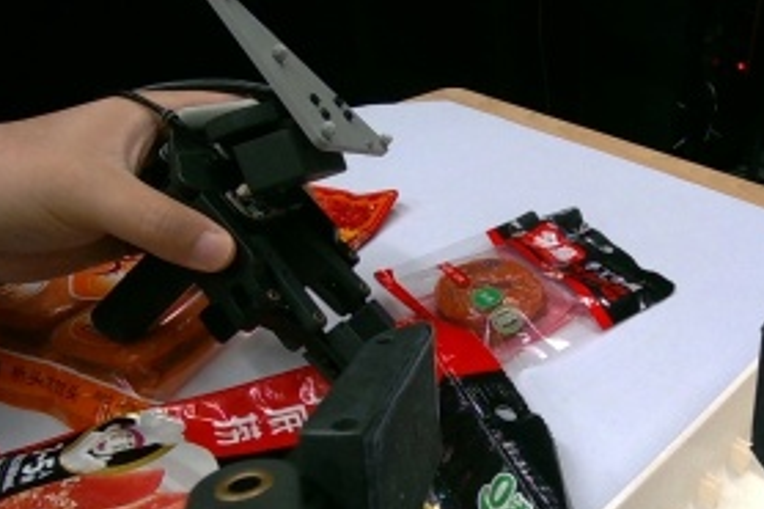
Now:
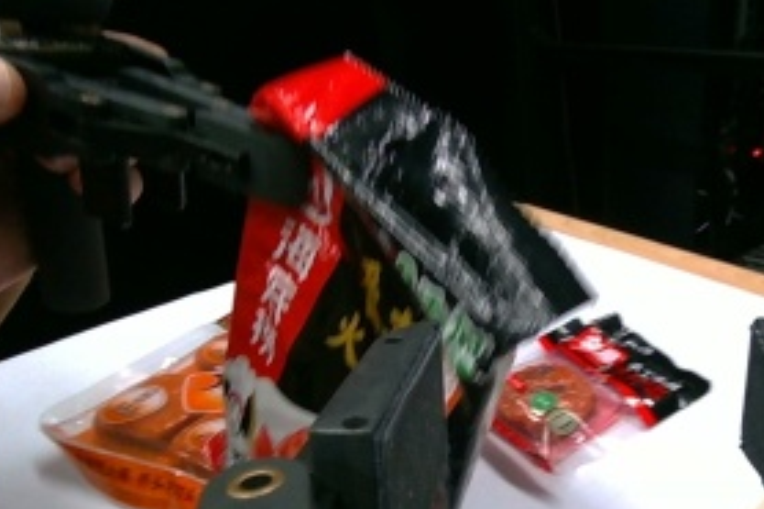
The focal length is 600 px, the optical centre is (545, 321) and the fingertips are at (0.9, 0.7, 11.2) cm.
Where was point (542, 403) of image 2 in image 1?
[486, 298]
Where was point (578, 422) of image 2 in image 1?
[525, 321]
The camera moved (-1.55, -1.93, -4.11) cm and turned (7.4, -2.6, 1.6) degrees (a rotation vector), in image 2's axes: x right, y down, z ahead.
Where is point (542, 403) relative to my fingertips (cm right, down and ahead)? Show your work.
Same point in image 1: (486, 298)
Lens distortion: small
Corrected for the turn = (486, 298) rotated by (-7.4, 2.6, -1.6) degrees = (514, 377)
Disparity in x = 514 - 542 = -28 px
Pixels from centre = 514 - 545 = -31 px
Depth = (focal length * move right - pixels from centre * move ahead) / disparity = (600 * (-1.55) - (-31) * (-4.11)) / (-28) = (-930 - 127.41) / (-28) = -1057.41 / (-28) = 37.8 cm
Right of the camera = (x - centre x) * depth / focal length = (542 - 545) * 37.8 / 600 = -0.2 cm
Down from the camera = (y - centre y) * depth / focal length = (403 - 321) * 37.8 / 600 = 5.2 cm
Offset = (right, down, depth) - fingertips = (-0.2, 5.2, 37.8) - (0.9, 0.7, 11.2) = (-1.1, 4.5, 26.6) cm
Is that point where the fingertips would close? no
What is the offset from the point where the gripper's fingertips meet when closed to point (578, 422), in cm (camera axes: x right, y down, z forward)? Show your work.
Same point in image 1: (525, 321)
Lens distortion: small
Corrected for the turn = (525, 321) rotated by (-7.4, 2.6, -1.6) degrees = (553, 399)
Disparity in x = 553 - 578 = -25 px
Pixels from centre = 553 - 545 = 8 px
Depth = (focal length * move right - pixels from centre * move ahead) / disparity = (600 * (-1.55) - 8 * (-4.11)) / (-25) = (-930 - (-32.88)) / (-25) = -897.12 / (-25) = 35.9 cm
Right of the camera = (x - centre x) * depth / focal length = (578 - 545) * 35.9 / 600 = 2.0 cm
Down from the camera = (y - centre y) * depth / focal length = (422 - 321) * 35.9 / 600 = 6.0 cm
Offset = (right, down, depth) - fingertips = (2.0, 6.0, 35.9) - (0.9, 0.7, 11.2) = (1.1, 5.3, 24.7) cm
Is that point where the fingertips would close? no
